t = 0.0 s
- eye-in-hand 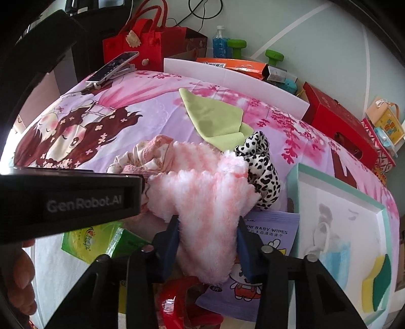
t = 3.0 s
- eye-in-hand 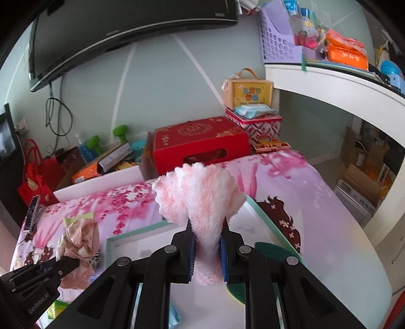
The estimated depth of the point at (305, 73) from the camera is 0.361 m.
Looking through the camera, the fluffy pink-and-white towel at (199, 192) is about 0.101 m away.
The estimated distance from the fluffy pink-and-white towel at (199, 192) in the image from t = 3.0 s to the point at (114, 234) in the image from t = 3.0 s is 0.296 m.
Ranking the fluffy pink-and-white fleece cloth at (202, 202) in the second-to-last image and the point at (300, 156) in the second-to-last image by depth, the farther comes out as the point at (300, 156) in the second-to-last image.
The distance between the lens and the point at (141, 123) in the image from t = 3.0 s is 0.650 m.
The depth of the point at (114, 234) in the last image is 0.288 m.
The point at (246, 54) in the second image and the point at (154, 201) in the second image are 0.747 m apart.
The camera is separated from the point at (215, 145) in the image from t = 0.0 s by 0.189 m.
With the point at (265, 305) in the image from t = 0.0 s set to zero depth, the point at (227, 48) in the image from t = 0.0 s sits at 0.401 m.
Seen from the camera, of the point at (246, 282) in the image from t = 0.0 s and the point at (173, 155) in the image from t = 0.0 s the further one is the point at (173, 155) in the image from t = 0.0 s.
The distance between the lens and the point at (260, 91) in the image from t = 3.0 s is 0.579 m.
